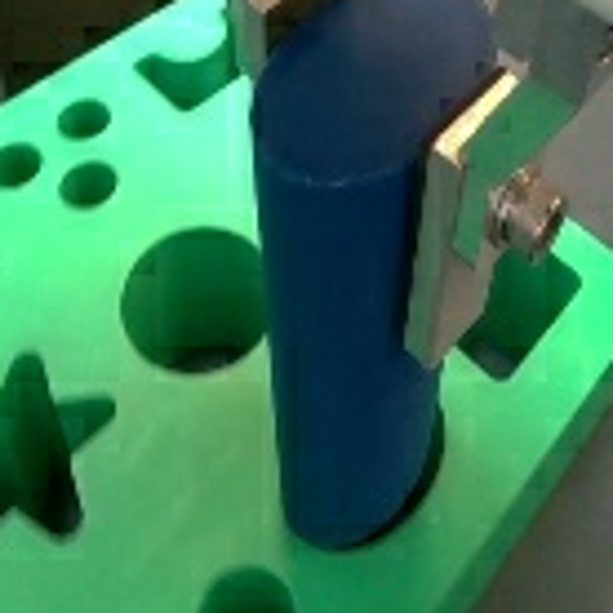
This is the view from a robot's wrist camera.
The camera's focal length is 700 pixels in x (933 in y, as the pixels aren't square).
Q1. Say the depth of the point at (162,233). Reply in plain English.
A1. From the viewpoint of this photo, the point at (162,233) is 255 millimetres away.

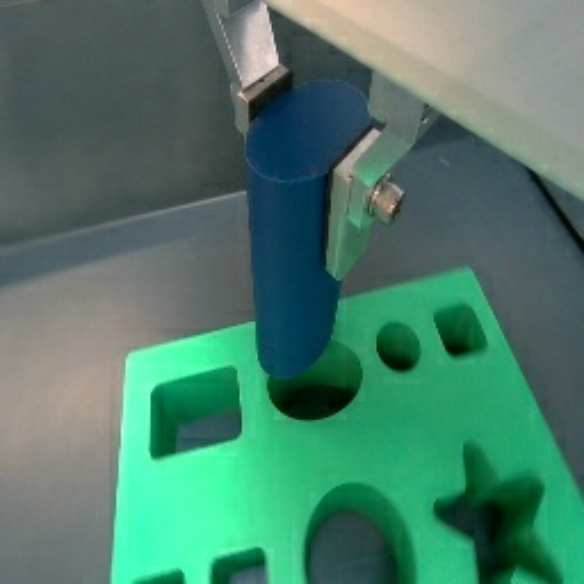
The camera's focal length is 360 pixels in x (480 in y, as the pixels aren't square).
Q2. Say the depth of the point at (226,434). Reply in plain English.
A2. From the viewpoint of this photo, the point at (226,434) is 247 millimetres away.

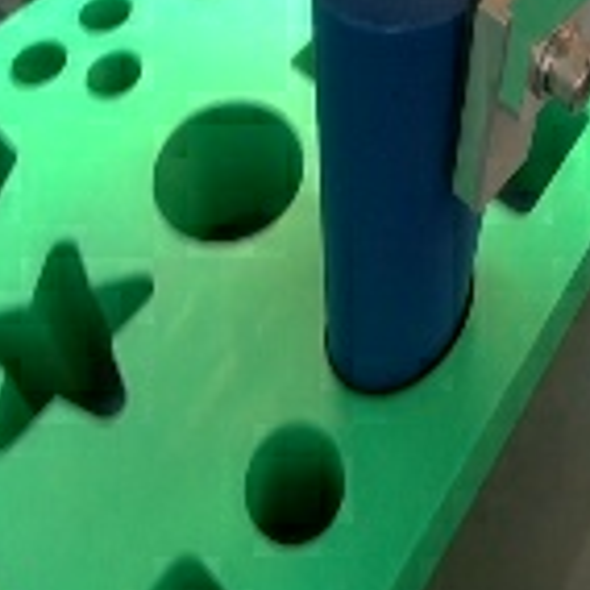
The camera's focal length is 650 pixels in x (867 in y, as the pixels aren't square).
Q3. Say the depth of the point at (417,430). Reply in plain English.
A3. From the viewpoint of this photo, the point at (417,430) is 180 millimetres away.

